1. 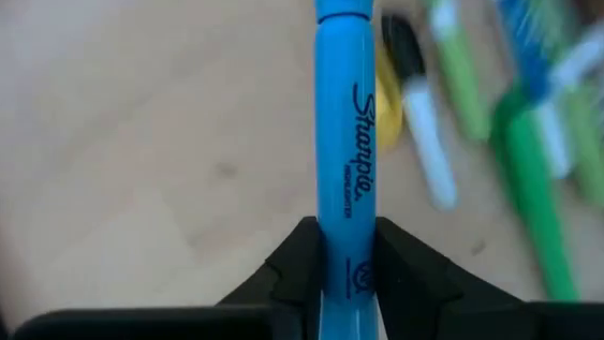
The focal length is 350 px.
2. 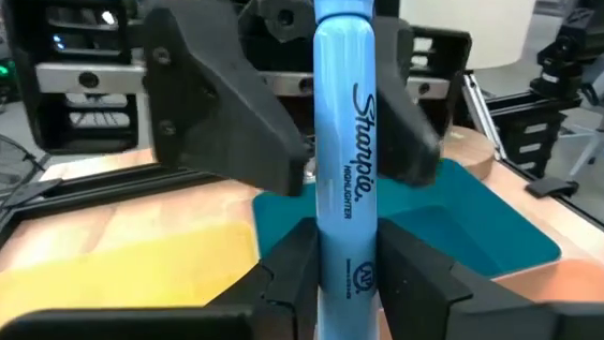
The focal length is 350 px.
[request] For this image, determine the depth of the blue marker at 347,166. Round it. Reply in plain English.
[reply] Judging by eye, the blue marker at 347,166 is 9 cm from the camera.
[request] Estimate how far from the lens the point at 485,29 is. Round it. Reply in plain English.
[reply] The image puts the point at 485,29 at a depth of 39 cm.
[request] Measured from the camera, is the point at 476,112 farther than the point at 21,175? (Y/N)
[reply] N
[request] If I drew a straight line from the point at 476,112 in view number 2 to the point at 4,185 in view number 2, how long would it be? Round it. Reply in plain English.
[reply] In the real scene, the point at 476,112 in view number 2 and the point at 4,185 in view number 2 are separated by 251 cm, point to point.
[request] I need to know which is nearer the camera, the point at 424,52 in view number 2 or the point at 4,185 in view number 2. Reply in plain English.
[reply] The nearer to the camera, of the point at 424,52 in view number 2 and the point at 4,185 in view number 2, is the point at 424,52 in view number 2.
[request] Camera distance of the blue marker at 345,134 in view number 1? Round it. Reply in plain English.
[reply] Along the camera's viewing axis, the blue marker at 345,134 in view number 1 is 9 cm out.
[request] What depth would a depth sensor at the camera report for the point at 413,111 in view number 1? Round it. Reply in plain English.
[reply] The point at 413,111 in view number 1 is at a depth of 14 cm.
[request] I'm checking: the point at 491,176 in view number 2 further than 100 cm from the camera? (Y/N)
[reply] N
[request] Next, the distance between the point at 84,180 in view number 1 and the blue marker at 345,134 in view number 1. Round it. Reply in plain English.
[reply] Measured point to point, the point at 84,180 in view number 1 and the blue marker at 345,134 in view number 1 are 15 cm apart.
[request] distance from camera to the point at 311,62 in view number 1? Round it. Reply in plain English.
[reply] The scene depth at the point at 311,62 in view number 1 is 16 cm.
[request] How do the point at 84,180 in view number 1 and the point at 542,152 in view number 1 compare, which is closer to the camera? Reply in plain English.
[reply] Between the point at 84,180 in view number 1 and the point at 542,152 in view number 1, the one that comes first in depth is the point at 542,152 in view number 1.
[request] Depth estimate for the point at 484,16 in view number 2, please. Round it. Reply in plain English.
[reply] The estimated depth of the point at 484,16 in view number 2 from the camera is 39 cm.
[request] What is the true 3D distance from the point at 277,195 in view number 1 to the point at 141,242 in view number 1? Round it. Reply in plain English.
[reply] Straight-line distance, the point at 277,195 in view number 1 to the point at 141,242 in view number 1: 7 cm.
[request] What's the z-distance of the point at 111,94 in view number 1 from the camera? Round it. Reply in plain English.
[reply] The estimated depth of the point at 111,94 in view number 1 from the camera is 18 cm.
